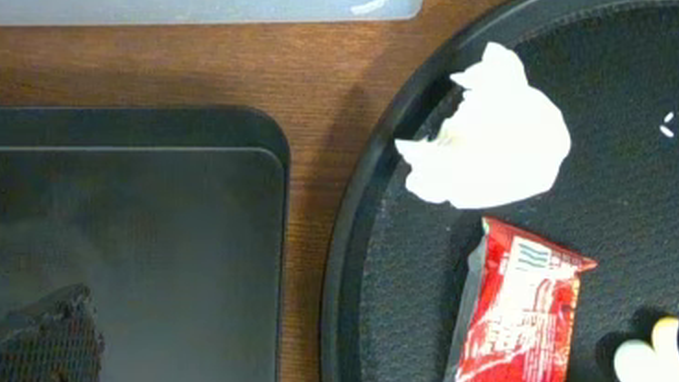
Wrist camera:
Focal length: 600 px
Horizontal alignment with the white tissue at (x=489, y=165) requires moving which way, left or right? right
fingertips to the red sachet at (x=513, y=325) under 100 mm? no
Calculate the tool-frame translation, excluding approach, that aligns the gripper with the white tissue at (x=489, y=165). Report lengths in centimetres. right 4 cm, down 7 cm
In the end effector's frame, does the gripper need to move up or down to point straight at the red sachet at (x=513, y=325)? down
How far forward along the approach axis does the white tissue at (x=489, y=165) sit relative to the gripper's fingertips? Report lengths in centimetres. about 15 cm
